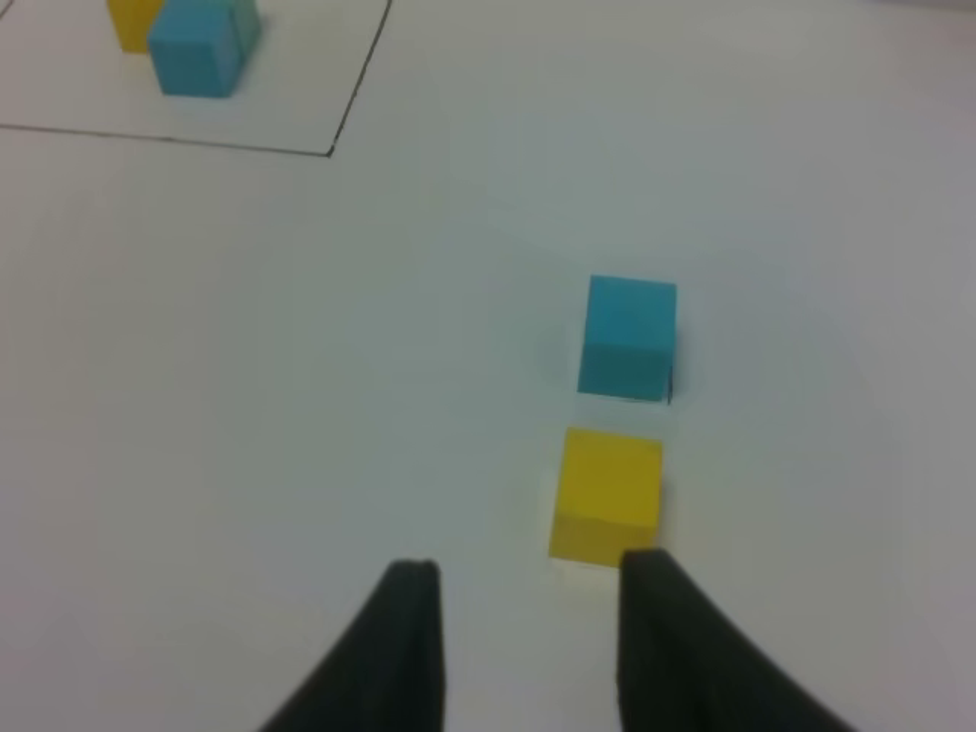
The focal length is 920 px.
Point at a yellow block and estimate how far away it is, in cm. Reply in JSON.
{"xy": [130, 29], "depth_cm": 59.6}
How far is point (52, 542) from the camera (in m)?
0.394
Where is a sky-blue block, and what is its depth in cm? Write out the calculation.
Location: (632, 313)
Edge pixels: (623, 397), (637, 281)
Apparent size = sqrt((637 - 623)^2 + (397 - 281)^2) = 117 px
Real size ≈ 5.5 cm
Distance = focal length * real size / apparent size = 920 * 5.5 / 117 = 43.2 cm
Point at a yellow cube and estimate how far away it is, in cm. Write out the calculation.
Location: (607, 504)
Edge pixels: (599, 563), (618, 435)
Apparent size = sqrt((618 - 599)^2 + (563 - 435)^2) = 129 px
Real size ≈ 5.3 cm
Distance = focal length * real size / apparent size = 920 * 5.3 / 129 = 37.8 cm
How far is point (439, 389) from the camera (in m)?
0.443
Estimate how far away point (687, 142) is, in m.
0.559
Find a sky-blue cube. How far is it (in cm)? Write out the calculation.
Location: (194, 49)
Edge pixels: (150, 48), (240, 48)
Apparent size = 240 - 150 = 90 px
Real size ≈ 5.5 cm
Distance = focal length * real size / apparent size = 920 * 5.5 / 90 = 56.2 cm
